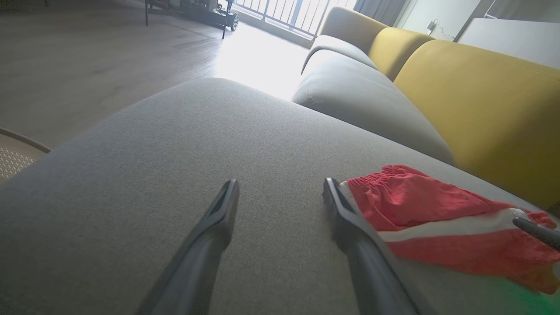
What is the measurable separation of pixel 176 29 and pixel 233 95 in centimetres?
197.3

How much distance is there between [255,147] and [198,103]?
0.141 m

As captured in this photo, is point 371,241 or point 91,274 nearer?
point 371,241

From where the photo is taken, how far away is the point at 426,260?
22.1 centimetres

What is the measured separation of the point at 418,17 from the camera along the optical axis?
81.80 inches

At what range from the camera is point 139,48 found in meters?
1.370

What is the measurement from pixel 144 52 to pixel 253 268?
1605mm

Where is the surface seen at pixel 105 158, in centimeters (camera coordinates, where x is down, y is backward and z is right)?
(0.7, -21.7, -17.8)

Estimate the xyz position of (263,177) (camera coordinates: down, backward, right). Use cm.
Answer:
(3.1, -25.2, -1.7)

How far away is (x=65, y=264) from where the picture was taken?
0.143m

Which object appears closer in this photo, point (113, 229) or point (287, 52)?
point (113, 229)

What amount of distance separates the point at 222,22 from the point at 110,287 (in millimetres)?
2775

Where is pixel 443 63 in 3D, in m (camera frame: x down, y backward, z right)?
(-0.419, -0.984, 0.786)

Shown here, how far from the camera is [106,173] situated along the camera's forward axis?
0.202 meters

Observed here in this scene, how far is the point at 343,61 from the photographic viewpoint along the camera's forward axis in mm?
1165

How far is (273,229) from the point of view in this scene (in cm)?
20.6

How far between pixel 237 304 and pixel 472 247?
0.816 feet

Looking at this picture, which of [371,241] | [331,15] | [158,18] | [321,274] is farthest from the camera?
[331,15]

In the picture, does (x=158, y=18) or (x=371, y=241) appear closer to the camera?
(x=371, y=241)

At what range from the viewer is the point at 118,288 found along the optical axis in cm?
14.3

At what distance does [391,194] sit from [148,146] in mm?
276

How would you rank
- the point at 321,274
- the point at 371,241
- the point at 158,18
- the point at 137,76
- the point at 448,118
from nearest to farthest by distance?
the point at 371,241
the point at 321,274
the point at 448,118
the point at 137,76
the point at 158,18

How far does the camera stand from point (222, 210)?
0.290ft
